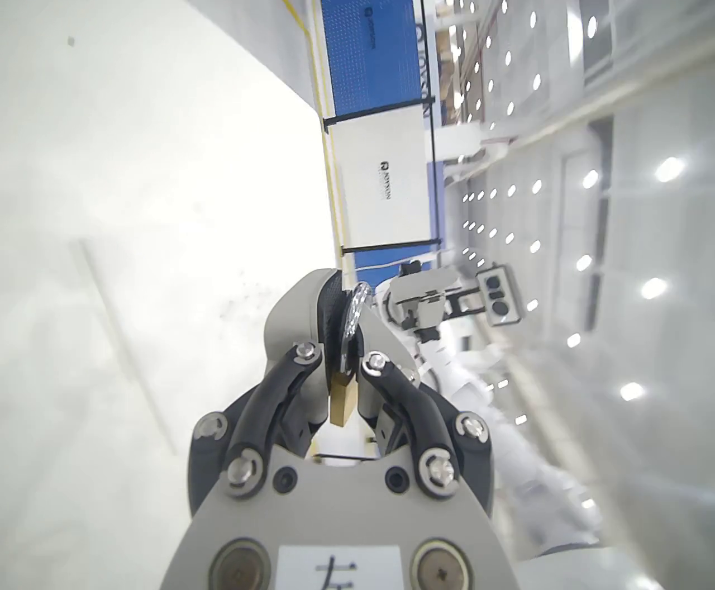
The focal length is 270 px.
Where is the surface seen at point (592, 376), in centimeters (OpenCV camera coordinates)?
(459.1, 150.5, 472.0)

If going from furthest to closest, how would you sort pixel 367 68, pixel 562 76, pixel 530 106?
pixel 530 106
pixel 562 76
pixel 367 68

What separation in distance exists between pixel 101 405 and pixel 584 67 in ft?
21.733

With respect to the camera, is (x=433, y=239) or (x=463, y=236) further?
(x=463, y=236)

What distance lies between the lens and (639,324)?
378.5 centimetres

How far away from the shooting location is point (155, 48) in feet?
0.689

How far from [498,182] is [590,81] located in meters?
2.650

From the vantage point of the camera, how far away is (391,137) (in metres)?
2.873

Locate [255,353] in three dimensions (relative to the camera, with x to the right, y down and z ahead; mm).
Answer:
(-125, 79, 364)

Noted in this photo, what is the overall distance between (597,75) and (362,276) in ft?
15.988

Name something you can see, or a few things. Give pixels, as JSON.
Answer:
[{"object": "silver shackle", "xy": [354, 320]}]

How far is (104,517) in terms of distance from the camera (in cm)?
17.0

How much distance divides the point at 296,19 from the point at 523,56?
17.282 ft

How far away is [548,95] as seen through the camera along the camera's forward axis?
450.4cm

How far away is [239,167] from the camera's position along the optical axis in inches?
13.09

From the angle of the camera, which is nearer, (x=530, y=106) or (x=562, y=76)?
(x=562, y=76)

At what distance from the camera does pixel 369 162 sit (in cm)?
301.7

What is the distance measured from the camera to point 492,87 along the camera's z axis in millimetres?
5764
